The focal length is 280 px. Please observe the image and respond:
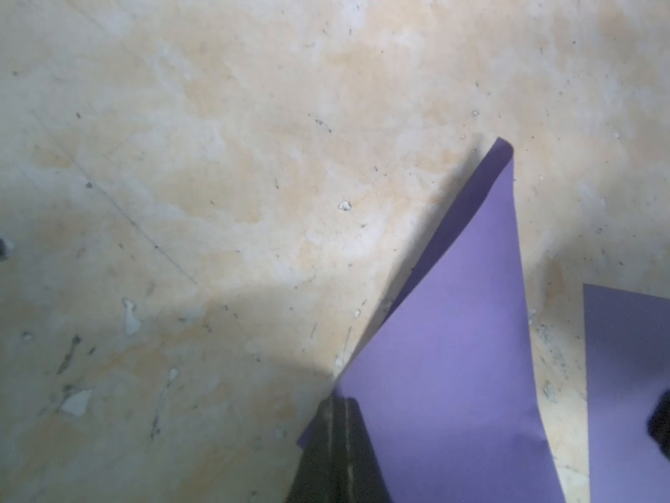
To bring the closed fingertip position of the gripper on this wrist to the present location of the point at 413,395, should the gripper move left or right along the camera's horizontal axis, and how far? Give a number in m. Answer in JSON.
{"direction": "right", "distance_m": 0.022}

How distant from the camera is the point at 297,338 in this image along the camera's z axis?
0.091 m

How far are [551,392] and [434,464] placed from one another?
0.066m

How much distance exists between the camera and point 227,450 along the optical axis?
0.270 ft

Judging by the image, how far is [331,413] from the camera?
84 millimetres

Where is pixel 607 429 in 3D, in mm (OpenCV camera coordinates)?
(117, 71, 116)

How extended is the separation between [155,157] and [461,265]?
10.5 cm

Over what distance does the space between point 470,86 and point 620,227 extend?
0.346ft

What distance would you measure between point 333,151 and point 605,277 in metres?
0.144

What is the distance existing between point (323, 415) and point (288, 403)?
0.012 meters

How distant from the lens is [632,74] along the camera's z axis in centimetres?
15.8

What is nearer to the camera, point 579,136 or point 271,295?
point 271,295

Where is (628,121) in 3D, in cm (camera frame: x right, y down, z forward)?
(16.4, -6.8, 15.2)

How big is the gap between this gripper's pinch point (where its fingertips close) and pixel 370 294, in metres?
0.038

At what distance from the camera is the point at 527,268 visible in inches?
4.77

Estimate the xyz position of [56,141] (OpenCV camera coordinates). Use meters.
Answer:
(-0.078, -0.029, 0.082)

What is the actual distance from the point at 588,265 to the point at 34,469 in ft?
0.692

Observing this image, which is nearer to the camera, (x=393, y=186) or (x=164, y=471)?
(x=164, y=471)

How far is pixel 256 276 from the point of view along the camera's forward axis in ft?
0.297

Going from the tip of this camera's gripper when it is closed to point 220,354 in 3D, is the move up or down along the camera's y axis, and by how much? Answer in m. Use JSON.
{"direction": "up", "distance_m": 0.022}

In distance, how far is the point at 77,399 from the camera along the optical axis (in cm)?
7.7

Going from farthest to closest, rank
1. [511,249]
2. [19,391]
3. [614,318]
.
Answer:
[614,318] → [511,249] → [19,391]

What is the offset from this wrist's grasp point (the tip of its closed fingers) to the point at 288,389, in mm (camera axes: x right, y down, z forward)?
(-18, -11, -7)

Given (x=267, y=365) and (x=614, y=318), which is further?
(x=614, y=318)

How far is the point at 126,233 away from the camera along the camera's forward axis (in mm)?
84

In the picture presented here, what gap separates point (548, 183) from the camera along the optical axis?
0.427 ft

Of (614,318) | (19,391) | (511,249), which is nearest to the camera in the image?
(19,391)
